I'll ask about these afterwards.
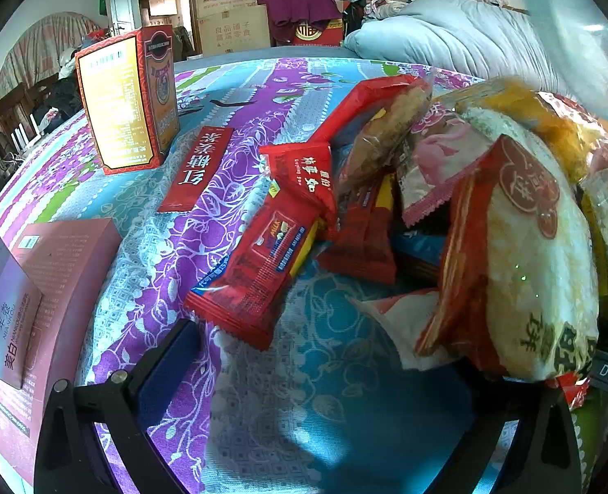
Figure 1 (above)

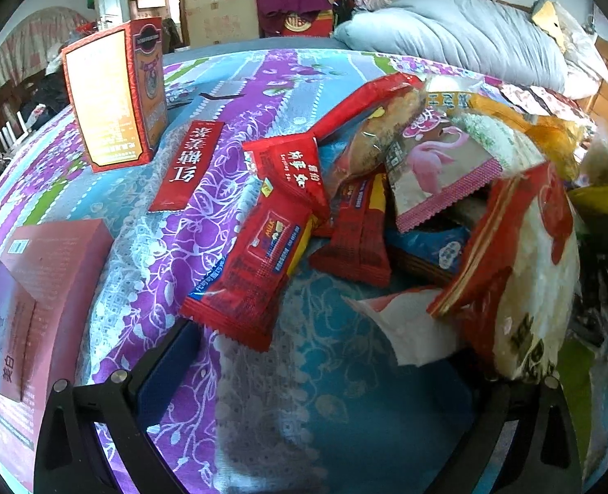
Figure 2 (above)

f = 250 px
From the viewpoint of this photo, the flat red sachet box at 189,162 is 16.8 cm away.
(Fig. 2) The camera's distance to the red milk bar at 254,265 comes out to 9.8 cm.
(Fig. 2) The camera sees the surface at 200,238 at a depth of 12.6 cm.
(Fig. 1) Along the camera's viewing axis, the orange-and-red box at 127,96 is 14.5 cm out.
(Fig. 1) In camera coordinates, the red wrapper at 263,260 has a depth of 10.2 cm.
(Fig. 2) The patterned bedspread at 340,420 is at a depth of 7.8 cm.
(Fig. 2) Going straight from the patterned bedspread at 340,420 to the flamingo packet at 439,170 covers 11.1 cm.
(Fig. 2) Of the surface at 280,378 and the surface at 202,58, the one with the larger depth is the surface at 202,58.
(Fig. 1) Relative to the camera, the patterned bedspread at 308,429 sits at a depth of 7.4 cm.
